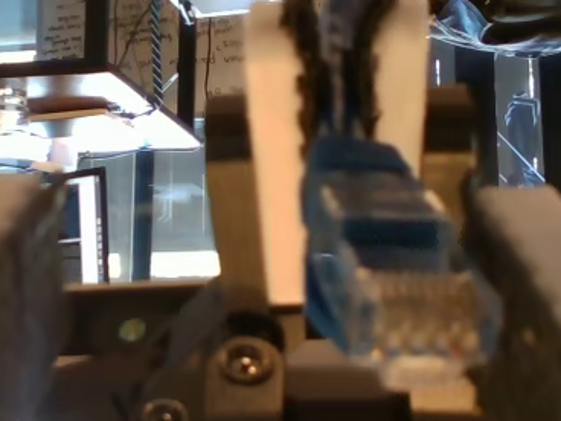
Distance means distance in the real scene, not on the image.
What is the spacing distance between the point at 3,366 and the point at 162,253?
242.6 cm

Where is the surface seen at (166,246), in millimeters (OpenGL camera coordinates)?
(-307, -97, -2502)

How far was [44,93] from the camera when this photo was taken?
5.337 ft

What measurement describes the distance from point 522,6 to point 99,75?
2.390 ft

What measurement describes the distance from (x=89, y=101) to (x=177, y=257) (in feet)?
2.963

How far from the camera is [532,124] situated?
240.9cm

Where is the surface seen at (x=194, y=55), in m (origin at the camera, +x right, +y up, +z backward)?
(-0.191, 0.343, -2.050)

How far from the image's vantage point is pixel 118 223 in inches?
97.25

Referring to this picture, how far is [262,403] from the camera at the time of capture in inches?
4.64

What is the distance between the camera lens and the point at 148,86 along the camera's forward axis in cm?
199.6

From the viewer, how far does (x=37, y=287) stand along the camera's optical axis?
0.329 ft

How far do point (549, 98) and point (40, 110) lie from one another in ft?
4.201

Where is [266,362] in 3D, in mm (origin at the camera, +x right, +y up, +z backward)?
(-2, -19, -115)

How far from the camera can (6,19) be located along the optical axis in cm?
224.6

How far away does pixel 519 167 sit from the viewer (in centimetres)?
240.2

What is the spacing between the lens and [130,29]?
1965mm

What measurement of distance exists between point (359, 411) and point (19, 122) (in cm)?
171.6
